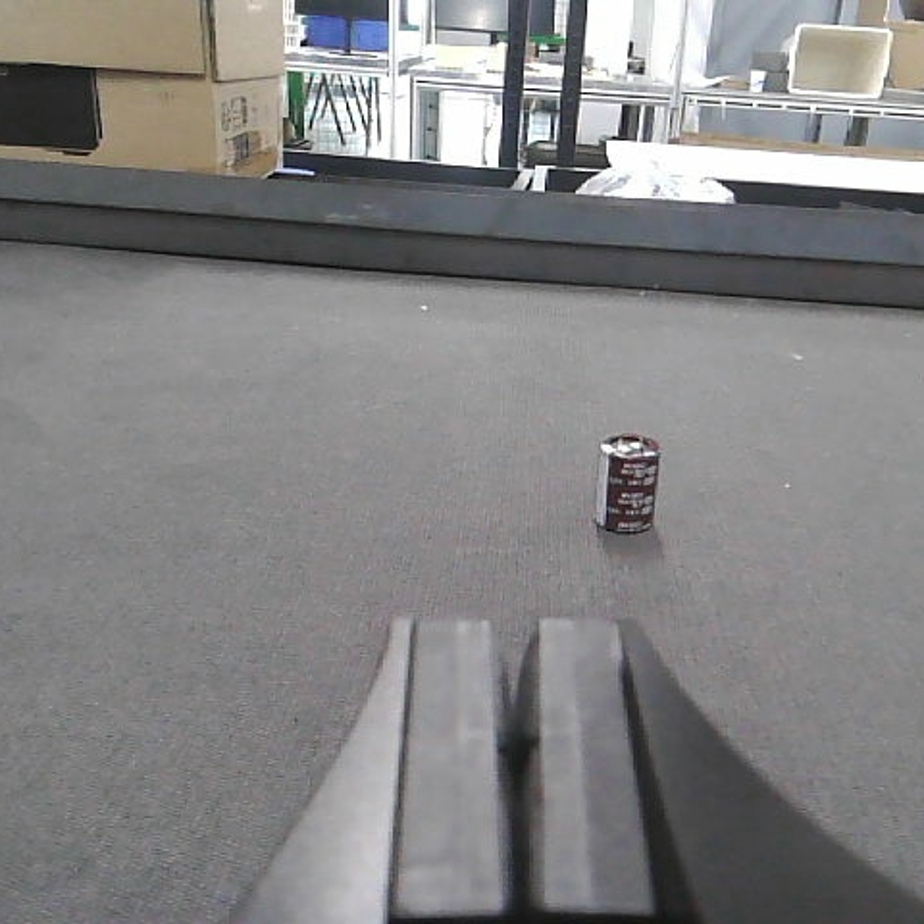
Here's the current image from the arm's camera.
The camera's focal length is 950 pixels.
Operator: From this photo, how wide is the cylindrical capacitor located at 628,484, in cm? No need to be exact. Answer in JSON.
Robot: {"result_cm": 3}
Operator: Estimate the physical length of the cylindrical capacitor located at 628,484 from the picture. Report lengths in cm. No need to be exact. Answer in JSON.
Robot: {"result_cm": 5}
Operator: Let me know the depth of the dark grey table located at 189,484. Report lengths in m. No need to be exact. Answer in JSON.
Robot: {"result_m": 0.49}
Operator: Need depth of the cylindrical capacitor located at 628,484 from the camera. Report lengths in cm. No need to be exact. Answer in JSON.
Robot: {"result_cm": 46}
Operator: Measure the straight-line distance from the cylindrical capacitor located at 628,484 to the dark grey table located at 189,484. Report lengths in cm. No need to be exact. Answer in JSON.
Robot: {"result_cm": 22}
